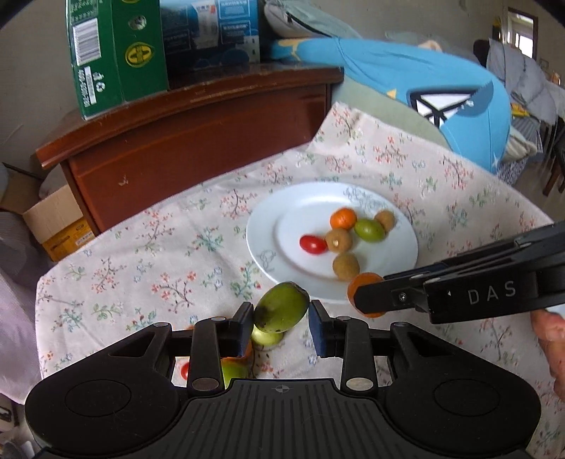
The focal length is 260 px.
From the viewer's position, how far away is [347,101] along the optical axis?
1.411ft

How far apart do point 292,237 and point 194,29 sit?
19.63 inches

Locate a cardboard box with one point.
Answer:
(56, 222)

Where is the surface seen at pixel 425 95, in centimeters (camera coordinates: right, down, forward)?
(20.9, -21.8, 30.3)

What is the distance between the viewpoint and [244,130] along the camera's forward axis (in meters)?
0.38

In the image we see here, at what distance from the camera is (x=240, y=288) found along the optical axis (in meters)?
0.27

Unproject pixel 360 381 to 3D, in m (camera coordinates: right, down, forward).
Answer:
(0.021, 0.037, 0.063)

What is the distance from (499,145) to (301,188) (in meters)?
0.31

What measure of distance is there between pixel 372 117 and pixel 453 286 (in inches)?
15.51

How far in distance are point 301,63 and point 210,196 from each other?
322 mm

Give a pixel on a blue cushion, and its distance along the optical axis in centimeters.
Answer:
[441, 95], 28.2 centimeters

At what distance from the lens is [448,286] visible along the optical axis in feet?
0.31

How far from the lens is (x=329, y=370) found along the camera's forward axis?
0.662ft

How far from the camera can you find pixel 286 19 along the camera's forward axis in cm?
38.4

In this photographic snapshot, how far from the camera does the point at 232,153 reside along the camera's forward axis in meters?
0.39

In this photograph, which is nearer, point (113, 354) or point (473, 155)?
point (113, 354)

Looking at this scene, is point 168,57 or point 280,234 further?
point 168,57

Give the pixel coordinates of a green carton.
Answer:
(116,52)

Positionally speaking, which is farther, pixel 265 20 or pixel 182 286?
pixel 265 20

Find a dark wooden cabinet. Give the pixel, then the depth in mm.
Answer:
(197,141), 339 mm

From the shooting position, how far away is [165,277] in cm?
27.8

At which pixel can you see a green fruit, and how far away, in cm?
(281, 306), 14.4 cm
